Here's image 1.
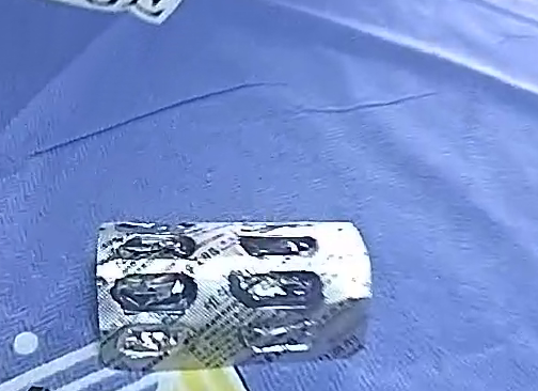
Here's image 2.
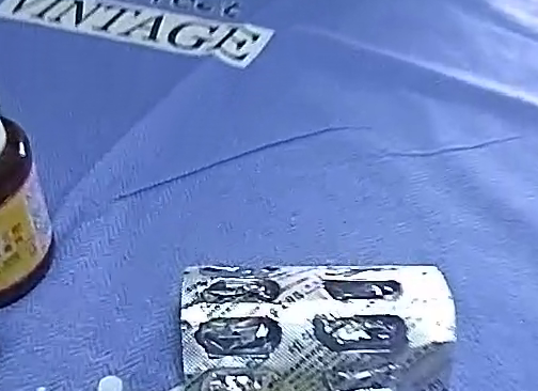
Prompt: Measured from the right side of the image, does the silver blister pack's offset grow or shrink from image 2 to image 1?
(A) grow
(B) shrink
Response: A

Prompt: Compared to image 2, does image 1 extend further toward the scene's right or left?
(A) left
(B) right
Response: B

